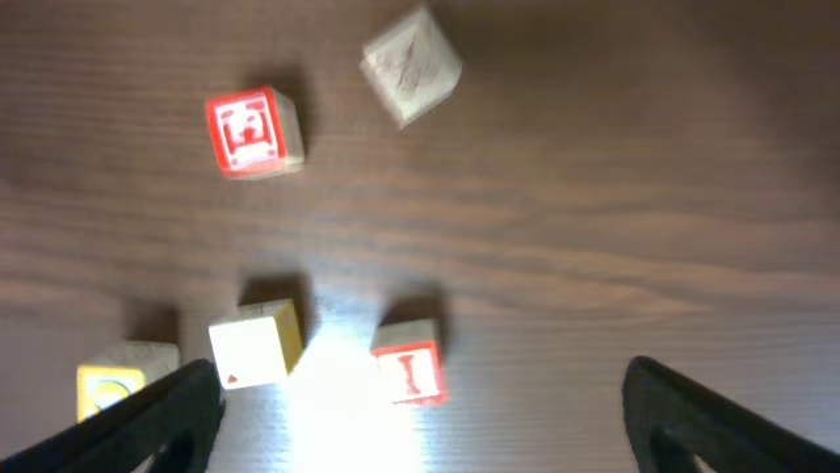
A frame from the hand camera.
The cube located at (407, 354) measures 2.7 centimeters across.
Relative to the camera, the cube located at (407, 354) sits at a depth of 18.8 centimeters.
Seen from the camera, the plain pale block located at (135, 361) lies at a depth of 19.8 centimeters.
